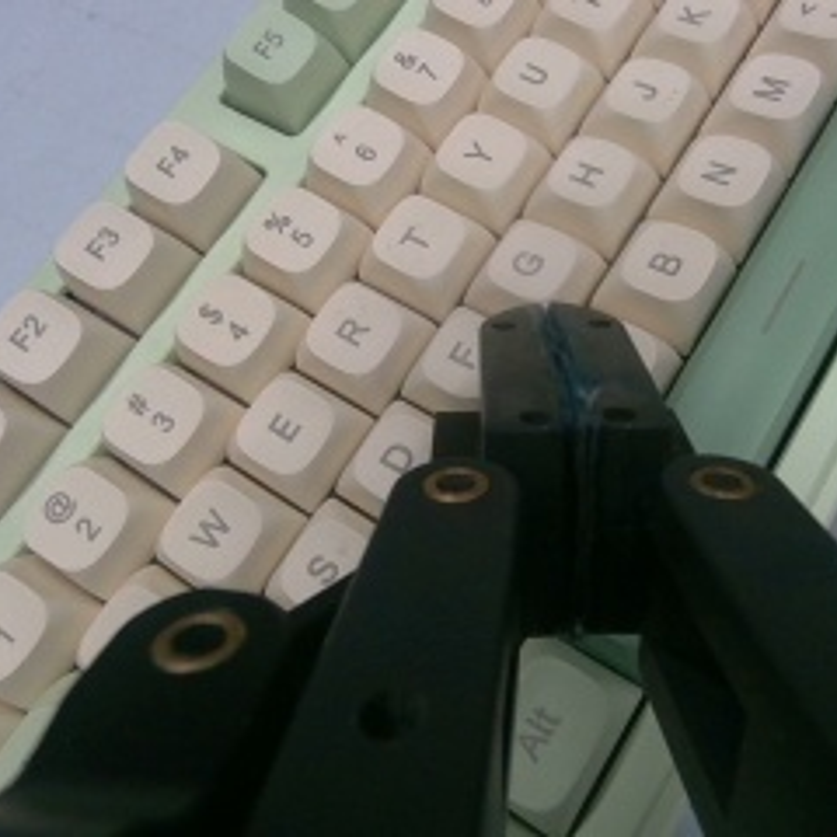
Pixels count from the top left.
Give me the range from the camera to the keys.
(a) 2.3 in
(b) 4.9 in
b
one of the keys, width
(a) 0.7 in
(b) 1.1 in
a
